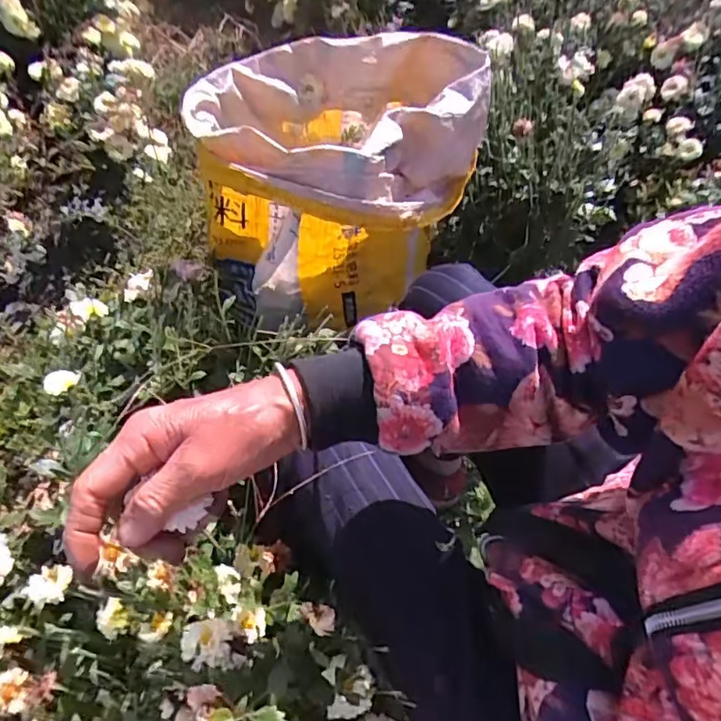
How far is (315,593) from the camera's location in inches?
19.16

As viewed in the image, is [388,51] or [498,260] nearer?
[388,51]

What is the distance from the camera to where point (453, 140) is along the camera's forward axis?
0.73 m

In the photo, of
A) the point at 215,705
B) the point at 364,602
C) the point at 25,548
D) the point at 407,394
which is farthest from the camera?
the point at 25,548

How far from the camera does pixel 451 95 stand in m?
0.68

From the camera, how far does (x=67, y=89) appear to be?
1.04 metres

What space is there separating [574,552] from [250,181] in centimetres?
52.8

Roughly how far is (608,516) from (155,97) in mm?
1689

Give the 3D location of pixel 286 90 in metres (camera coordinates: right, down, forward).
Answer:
(-0.103, -0.377, 0.776)

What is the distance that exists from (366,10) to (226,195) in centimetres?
75.0

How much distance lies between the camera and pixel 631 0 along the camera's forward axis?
1291 millimetres

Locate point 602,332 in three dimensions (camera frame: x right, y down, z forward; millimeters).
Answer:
(141, -16, 324)

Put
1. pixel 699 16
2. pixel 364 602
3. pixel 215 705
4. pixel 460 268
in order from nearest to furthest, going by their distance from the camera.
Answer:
pixel 215 705 < pixel 364 602 < pixel 460 268 < pixel 699 16

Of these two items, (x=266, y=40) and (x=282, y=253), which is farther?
(x=266, y=40)

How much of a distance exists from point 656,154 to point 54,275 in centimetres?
132.8

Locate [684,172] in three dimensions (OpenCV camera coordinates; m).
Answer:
(0.612, -0.354, 1.052)

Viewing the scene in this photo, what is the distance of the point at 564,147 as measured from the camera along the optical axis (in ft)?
2.68

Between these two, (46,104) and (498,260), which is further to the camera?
(46,104)

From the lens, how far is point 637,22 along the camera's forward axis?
1.26 metres

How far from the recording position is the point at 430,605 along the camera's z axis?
0.45 meters

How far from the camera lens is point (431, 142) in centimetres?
71.4

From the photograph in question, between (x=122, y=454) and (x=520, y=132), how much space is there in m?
0.73

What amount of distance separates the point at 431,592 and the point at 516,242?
61.5 centimetres
